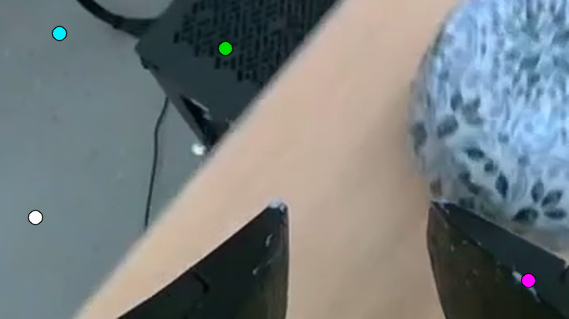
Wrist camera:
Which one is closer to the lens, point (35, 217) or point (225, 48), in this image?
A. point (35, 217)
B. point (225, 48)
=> B
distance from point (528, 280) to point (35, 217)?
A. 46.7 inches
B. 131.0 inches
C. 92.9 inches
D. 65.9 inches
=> A
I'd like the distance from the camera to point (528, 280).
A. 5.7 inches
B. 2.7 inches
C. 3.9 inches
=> B
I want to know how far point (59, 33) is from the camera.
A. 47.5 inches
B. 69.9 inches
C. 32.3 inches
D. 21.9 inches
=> A
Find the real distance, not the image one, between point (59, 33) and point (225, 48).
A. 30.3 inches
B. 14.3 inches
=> A
